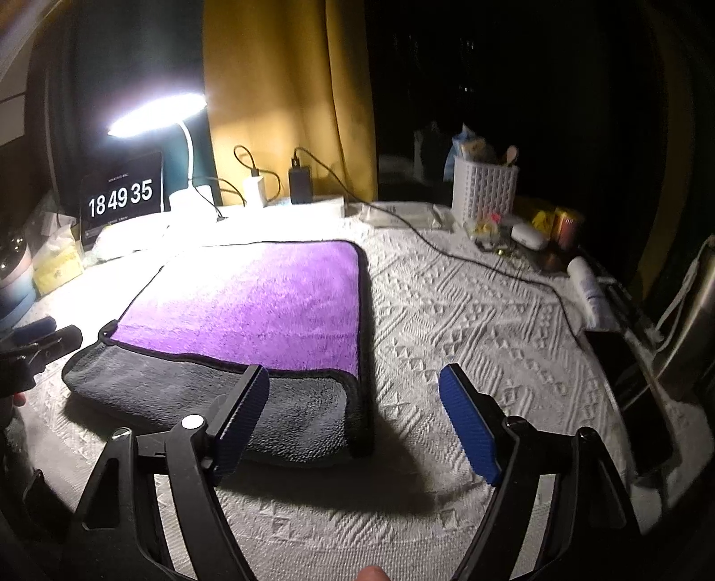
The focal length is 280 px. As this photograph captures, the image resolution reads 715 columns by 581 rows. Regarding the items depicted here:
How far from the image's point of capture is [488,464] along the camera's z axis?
0.06 meters

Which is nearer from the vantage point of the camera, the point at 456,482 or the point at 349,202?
the point at 456,482

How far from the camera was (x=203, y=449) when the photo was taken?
0.06 meters

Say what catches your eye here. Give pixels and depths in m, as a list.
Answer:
- white perforated basket [485,188]: 0.390 m

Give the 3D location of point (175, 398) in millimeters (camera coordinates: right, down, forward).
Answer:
(-126, 74, 154)

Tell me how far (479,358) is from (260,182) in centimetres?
42.9

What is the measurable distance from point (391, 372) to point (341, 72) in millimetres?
451

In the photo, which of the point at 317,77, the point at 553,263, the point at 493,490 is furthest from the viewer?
the point at 317,77

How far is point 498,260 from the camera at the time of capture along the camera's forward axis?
1.113 ft

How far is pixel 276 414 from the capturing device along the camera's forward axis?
0.16 metres

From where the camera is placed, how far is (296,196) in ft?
1.50

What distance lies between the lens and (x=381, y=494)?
0.13m

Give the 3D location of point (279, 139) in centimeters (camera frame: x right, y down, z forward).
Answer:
(-13.9, -28.4, 44.4)

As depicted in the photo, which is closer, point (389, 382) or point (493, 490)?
point (493, 490)

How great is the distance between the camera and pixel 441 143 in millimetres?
455

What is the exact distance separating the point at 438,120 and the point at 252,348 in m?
0.49

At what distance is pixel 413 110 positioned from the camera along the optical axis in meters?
0.42

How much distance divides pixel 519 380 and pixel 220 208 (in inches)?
23.27
